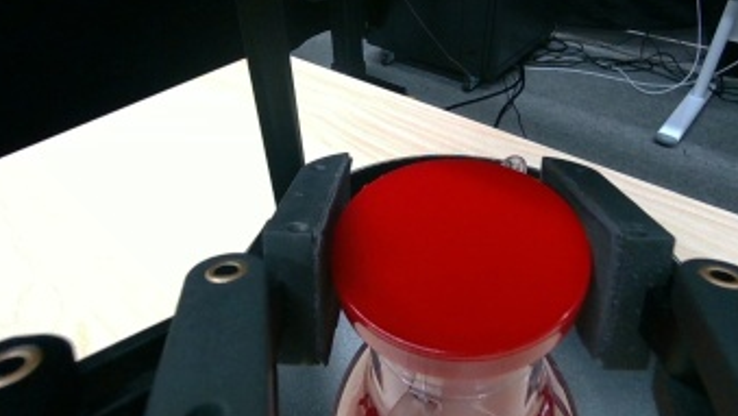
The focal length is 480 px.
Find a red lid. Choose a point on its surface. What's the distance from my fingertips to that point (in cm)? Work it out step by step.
Where the fingertips would meet: at (439, 188), depth ≈ 11.2 cm
Red lid: at (462, 264), depth ≈ 7.2 cm
Forward = object depth - fingertip depth = 7.2 - 11.2 = -4.0 cm
Right of the fingertips ≈ 0.0 cm
Down from the fingertips ≈ 0.9 cm
Total distance = √(forward² + right² + down²) = √((-4.0)² + 0.0² + 0.9²) = 4.1 cm
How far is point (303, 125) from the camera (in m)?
0.46
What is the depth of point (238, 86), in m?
0.53
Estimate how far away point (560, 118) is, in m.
1.68
